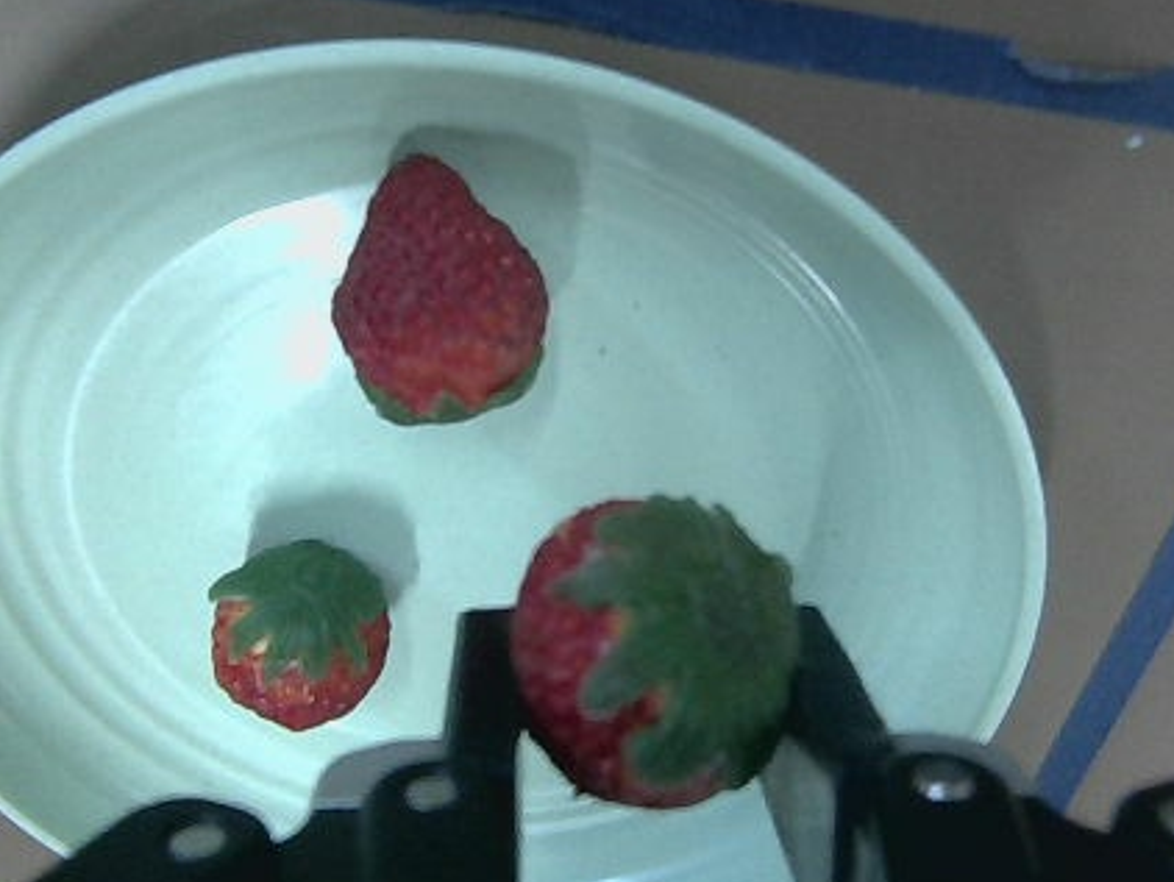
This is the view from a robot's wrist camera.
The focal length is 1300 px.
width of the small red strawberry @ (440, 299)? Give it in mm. 29 mm
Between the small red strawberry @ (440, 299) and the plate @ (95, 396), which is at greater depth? The plate
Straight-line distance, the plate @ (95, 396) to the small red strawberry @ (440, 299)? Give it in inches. 2.8 in
